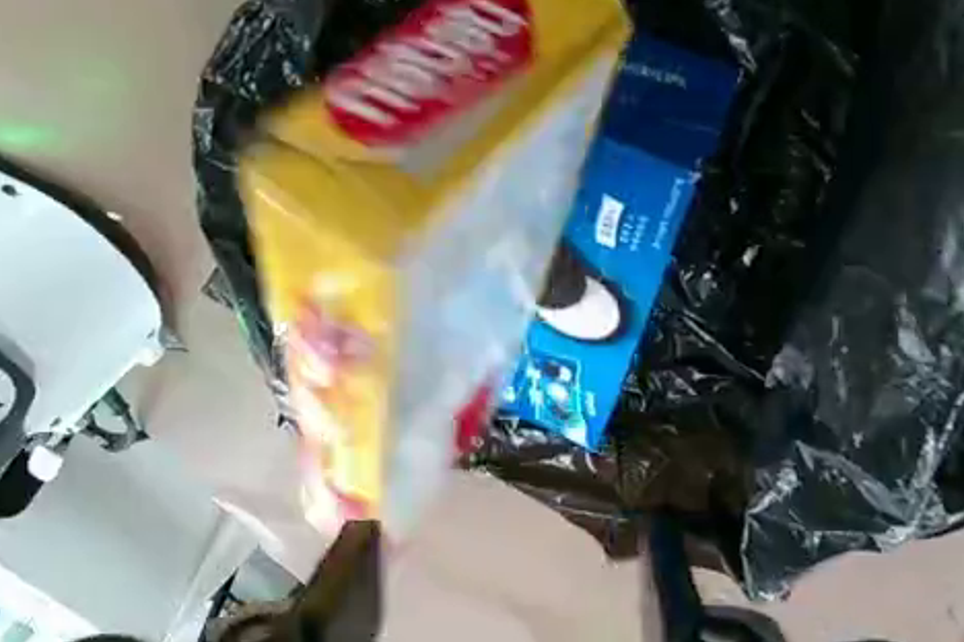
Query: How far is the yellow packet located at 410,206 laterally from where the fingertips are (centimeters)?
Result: That's 1.6 cm to the left.
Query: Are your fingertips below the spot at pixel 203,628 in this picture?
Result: No.
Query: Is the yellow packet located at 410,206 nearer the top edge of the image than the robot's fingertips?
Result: Yes.
